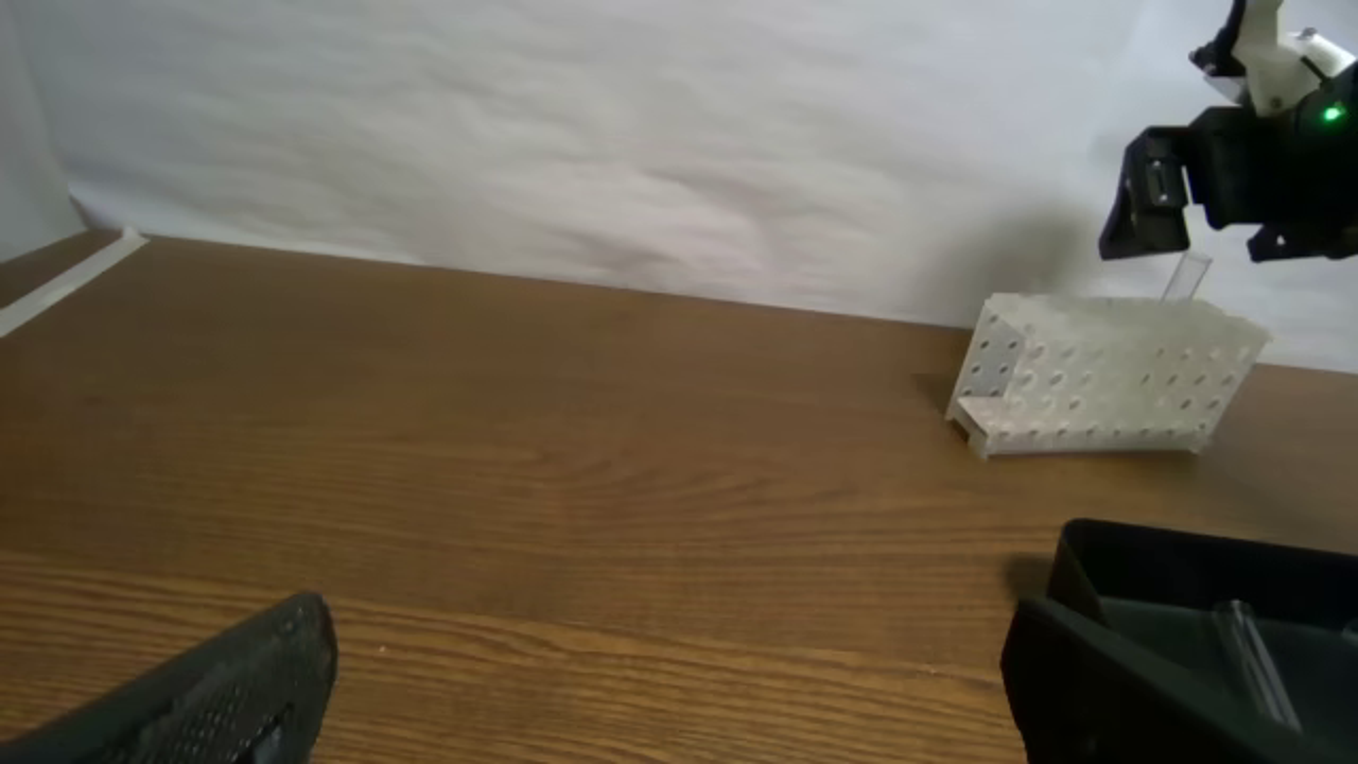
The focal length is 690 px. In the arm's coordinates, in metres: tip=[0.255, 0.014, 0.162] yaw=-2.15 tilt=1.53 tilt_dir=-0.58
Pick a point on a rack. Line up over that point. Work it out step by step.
Rack: pixel (1104, 372)
Going straight down, the gripper lands: below the image
Offset right in the image ≈ 0.271 m
Offset up in the image ≈ 0.335 m
Image right, in the arm's axes = (cos(yaw), sin(yaw)) = (cos(-2.15), sin(-2.15)) = (-0.547, -0.837)
Image up, in the arm's axes = (-sin(yaw), cos(yaw)) = (0.837, -0.547)
Move = offset right × image right + offset up × image up = 0.271 × (-0.547, -0.837) + 0.335 × (0.837, -0.547) = (0.132, -0.410) m
New position = tip + move = (0.255, 0.014) + (0.132, -0.410) = (0.387, -0.396) m
Distance to move = √(0.132² + (-0.410)²) = 0.431 m
Already lined up (within 0.02 m)? 0.431 ≥ 0.02, so no
